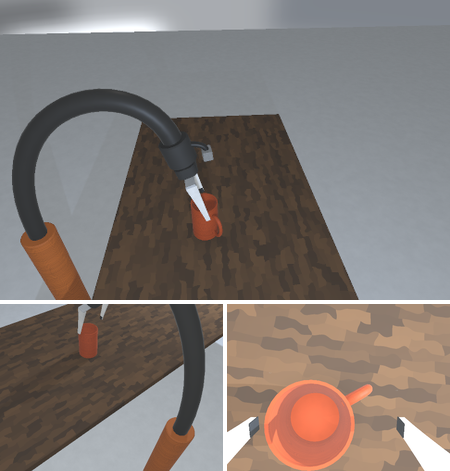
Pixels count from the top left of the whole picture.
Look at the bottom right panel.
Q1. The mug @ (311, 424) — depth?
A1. about 25.9 cm

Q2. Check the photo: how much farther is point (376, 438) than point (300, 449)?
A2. about 6.9 cm

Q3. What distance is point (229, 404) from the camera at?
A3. about 25.6 cm

